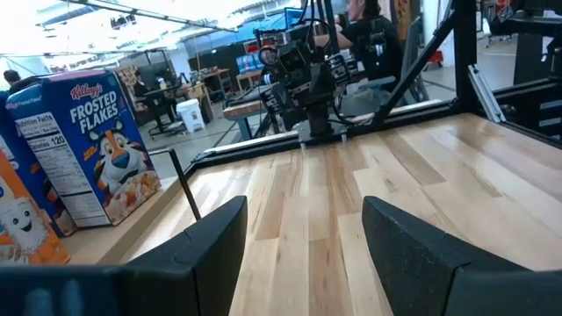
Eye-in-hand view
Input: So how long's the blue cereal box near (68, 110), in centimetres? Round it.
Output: 12
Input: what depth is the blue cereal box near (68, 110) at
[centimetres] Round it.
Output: 21
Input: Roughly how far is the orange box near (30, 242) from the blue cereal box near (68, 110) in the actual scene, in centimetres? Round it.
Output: 10
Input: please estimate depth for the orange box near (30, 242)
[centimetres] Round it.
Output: 17
